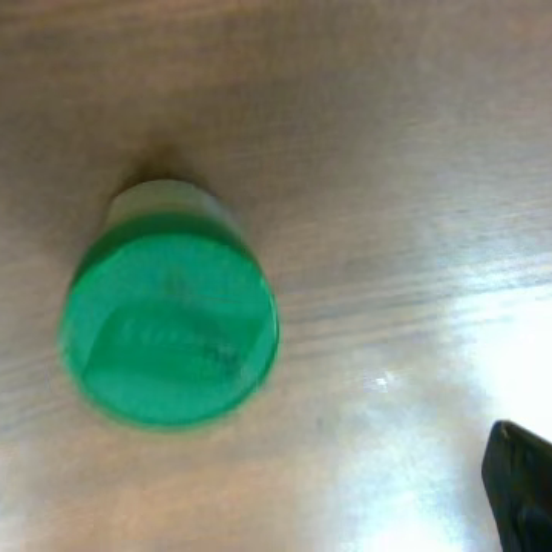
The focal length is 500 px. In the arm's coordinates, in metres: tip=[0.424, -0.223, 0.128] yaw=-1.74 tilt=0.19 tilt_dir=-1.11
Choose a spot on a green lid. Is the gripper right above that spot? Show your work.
Green lid: pixel (170, 315)
Where the gripper would land: (211, 336)
Error right in the picture ~ -0.011 m
Error up in the picture ~ 0.007 m
Picture right, in the arm's axes = (cos(yaw), sin(yaw)) = (cos(-1.74), sin(-1.74)) = (-0.168, -0.986)
Picture up, in the arm's axes = (-sin(yaw), cos(yaw)) = (0.986, -0.168)
Move = error right * picture right + error up * picture up = -0.011 * (-0.168, -0.986) + 0.007 * (0.986, -0.168) = (0.009, 0.010) m
Target = tip + move = (0.424, -0.223) + (0.009, 0.010) = (0.433, -0.213) m
Length of the move = sqrt(0.009**2 + 0.010**2) = 0.013 m
Lined up (within 0.02 m)? 0.013 < 0.02, so yes
